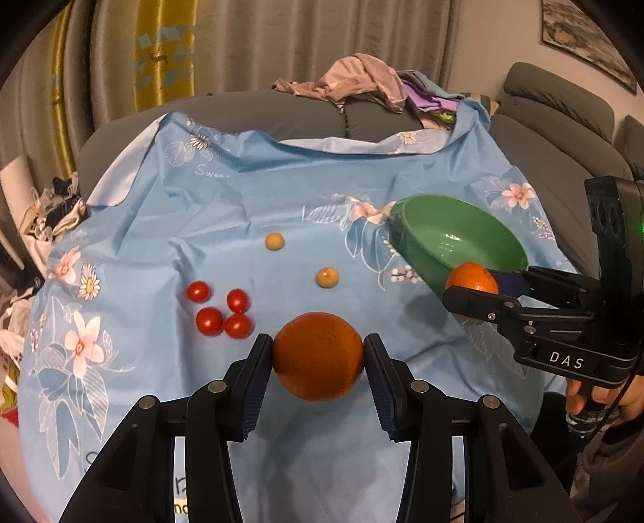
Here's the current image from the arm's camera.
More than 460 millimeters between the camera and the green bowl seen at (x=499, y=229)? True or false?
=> False.
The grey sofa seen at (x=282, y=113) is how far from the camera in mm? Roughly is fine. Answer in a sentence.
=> Relative to the camera, the grey sofa seen at (x=282, y=113) sits at a depth of 540 millimeters.
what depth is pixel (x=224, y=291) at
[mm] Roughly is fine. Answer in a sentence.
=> Seen from the camera, pixel (x=224, y=291) lies at a depth of 292 millimeters.
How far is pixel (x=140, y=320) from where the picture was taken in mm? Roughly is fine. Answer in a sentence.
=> Pixel (x=140, y=320) is at a depth of 240 millimeters.
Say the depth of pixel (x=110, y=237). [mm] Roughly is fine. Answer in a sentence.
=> Seen from the camera, pixel (x=110, y=237) lies at a depth of 315 millimeters.
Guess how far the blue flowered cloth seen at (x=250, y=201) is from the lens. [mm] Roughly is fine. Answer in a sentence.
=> From the look of it, the blue flowered cloth seen at (x=250, y=201) is 426 millimeters from the camera.
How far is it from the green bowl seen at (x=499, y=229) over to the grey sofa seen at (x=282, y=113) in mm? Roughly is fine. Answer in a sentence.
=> The distance of the green bowl seen at (x=499, y=229) from the grey sofa seen at (x=282, y=113) is about 568 millimeters.
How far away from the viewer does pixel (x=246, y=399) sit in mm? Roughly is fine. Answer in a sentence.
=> The depth of pixel (x=246, y=399) is 72 millimeters.
